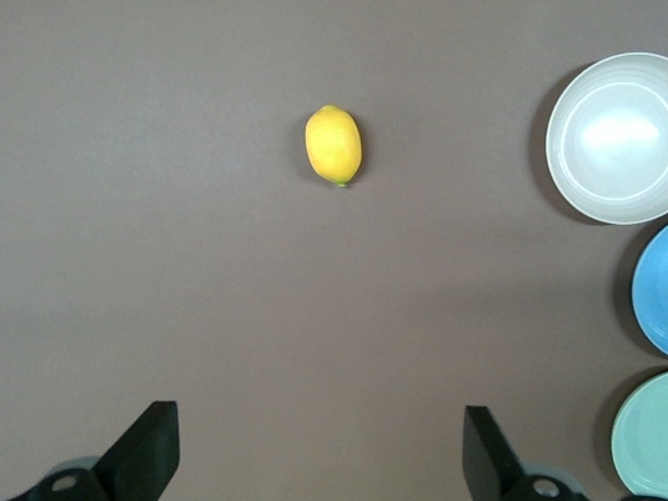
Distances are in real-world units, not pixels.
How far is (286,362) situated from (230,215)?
203mm

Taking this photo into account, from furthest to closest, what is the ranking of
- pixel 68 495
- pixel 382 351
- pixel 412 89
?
pixel 382 351 > pixel 412 89 > pixel 68 495

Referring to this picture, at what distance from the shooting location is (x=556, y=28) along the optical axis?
0.557m

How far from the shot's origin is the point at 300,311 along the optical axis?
62.2cm

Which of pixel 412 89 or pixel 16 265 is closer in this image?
pixel 412 89

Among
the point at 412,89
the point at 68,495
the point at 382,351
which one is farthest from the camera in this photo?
the point at 382,351

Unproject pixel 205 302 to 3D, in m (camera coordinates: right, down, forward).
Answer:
(-0.164, 0.067, 0.627)

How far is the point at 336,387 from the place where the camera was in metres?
0.635

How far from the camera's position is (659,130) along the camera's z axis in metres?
0.558

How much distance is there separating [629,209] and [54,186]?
710mm

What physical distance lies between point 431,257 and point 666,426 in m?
0.382

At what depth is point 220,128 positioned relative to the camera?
59.3 cm

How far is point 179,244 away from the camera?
2.024 feet

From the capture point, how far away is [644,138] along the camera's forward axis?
0.561m

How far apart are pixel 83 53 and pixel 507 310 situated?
0.611 metres

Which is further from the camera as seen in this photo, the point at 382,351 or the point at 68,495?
the point at 382,351

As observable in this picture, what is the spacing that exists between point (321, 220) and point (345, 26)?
0.761 feet

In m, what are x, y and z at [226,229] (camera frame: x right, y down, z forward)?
(-0.134, -0.027, 0.611)

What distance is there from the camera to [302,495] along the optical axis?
66.0 centimetres

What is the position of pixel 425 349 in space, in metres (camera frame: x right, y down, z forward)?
(0.118, 0.127, 0.621)

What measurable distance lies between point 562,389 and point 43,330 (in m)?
0.683

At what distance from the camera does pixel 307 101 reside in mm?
584

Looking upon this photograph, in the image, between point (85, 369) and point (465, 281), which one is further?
point (85, 369)
